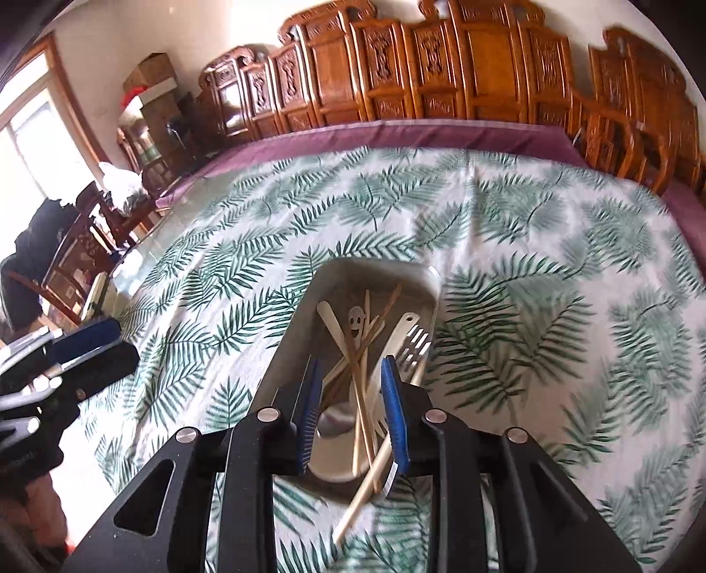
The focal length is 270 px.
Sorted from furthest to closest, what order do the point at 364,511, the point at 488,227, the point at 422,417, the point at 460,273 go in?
the point at 488,227
the point at 460,273
the point at 364,511
the point at 422,417

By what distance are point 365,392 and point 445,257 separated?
18.4cm

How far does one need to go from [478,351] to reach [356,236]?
0.723 feet

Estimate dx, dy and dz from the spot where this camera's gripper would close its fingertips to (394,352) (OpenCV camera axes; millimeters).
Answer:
(35, 10, 95)

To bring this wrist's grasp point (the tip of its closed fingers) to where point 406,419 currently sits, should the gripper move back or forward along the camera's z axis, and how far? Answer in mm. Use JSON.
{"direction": "back", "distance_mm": 47}

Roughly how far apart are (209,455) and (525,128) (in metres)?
1.174

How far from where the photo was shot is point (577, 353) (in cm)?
19.3

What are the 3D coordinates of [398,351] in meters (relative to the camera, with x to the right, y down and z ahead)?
(0.040, 0.046, 0.225)

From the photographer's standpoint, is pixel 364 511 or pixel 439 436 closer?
pixel 439 436

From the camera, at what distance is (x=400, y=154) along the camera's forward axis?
1.626 feet

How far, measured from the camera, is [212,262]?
42.6cm

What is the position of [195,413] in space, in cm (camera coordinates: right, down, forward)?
(-18.1, 13.4, 25.7)

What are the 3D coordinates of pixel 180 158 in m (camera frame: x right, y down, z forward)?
(-1.066, -0.874, 1.288)

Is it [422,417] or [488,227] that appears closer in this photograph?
[422,417]

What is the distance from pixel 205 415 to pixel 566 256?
47.1cm

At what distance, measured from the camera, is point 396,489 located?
17.5 centimetres

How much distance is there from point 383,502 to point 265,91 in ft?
5.366

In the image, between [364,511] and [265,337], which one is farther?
[265,337]

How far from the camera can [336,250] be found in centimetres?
35.9

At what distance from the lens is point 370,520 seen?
0.533 feet

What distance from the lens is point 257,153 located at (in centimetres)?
111.2

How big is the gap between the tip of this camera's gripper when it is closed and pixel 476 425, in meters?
0.138

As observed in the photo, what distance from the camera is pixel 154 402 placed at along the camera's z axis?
27.7 cm

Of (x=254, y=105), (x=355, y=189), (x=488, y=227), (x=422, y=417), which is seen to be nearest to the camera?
(x=422, y=417)

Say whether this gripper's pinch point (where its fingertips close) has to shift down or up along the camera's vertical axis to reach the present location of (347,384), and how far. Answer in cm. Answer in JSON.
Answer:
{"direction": "down", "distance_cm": 4.0}

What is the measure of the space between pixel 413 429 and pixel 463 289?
0.740 ft

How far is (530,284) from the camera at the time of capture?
25.3cm
